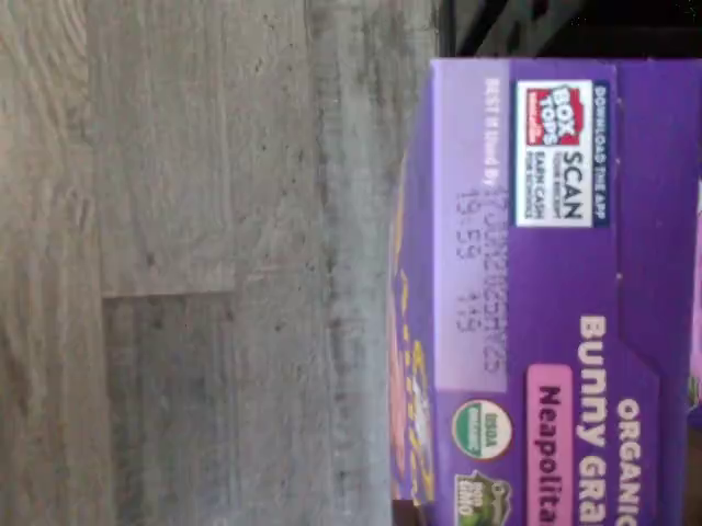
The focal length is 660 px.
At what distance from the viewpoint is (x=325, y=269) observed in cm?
43.7

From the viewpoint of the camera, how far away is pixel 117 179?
430mm

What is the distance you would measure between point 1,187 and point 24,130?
3.9 centimetres

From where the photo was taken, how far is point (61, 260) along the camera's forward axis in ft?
1.40

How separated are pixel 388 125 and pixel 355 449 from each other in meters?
0.22

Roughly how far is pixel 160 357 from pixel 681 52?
34.6 cm

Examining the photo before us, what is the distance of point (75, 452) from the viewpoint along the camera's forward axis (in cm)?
42.7

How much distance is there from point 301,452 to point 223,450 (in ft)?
0.17

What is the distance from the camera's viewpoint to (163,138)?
43.1 cm

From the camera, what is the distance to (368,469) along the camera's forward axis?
1.438 feet

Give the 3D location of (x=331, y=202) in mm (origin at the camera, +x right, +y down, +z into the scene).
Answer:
(-19, -48, 437)

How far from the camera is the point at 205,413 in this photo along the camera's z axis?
16.99 inches

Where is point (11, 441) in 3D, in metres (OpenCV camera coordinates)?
(-0.223, 0.106, 0.425)

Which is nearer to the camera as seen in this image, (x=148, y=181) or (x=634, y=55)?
(x=634, y=55)

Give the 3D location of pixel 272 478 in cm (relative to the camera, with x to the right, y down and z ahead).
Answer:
(-5.8, 13.3, 43.4)

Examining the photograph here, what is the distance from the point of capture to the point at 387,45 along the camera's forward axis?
440 millimetres

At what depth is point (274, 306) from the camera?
43.5 cm

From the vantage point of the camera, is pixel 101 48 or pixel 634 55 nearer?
pixel 634 55

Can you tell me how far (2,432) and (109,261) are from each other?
0.13 meters

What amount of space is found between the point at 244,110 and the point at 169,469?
9.39 inches
